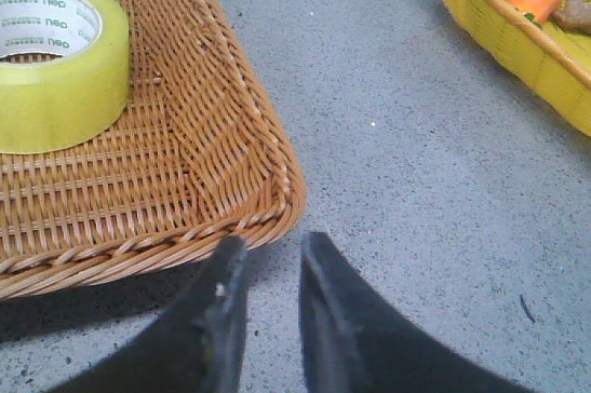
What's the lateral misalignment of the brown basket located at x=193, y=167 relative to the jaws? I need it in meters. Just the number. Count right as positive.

-0.041

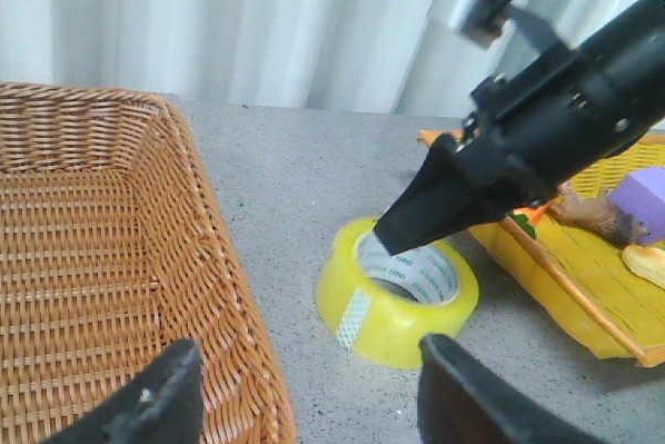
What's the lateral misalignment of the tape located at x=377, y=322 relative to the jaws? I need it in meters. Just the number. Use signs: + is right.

0.048

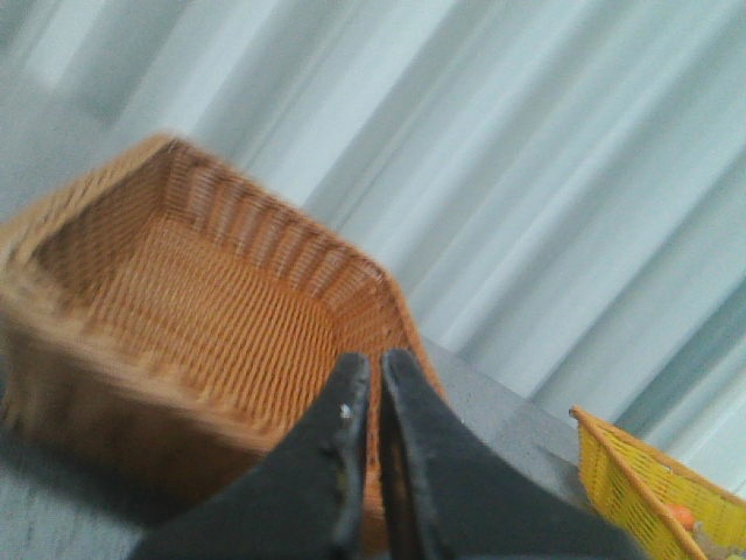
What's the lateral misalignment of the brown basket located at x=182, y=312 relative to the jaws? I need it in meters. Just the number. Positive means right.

-0.120

